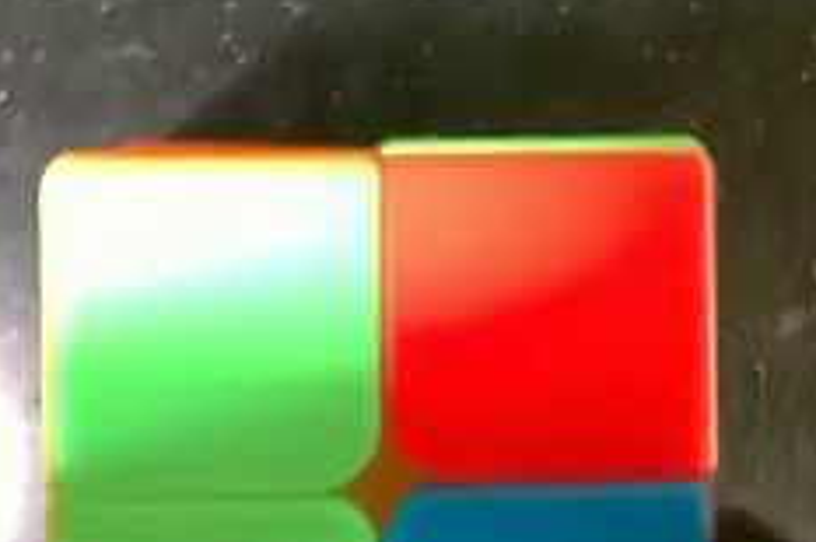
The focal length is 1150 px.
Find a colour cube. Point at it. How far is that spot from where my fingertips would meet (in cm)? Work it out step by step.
Where the fingertips would meet: at (323, 524), depth ≈ 9.9 cm
Colour cube: at (383, 333), depth ≈ 8.4 cm
Forward = object depth - fingertip depth = 8.4 - 9.9 = -1.5 cm
Right of the fingertips ≈ 0.4 cm
Down from the fingertips ≈ -1.9 cm
Total distance = √(forward² + right² + down²) = √((-1.5)² + 0.4² + (-1.9)²) = 2.5 cm
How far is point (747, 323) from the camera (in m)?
0.135
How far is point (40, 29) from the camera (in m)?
0.135
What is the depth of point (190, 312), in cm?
8.4
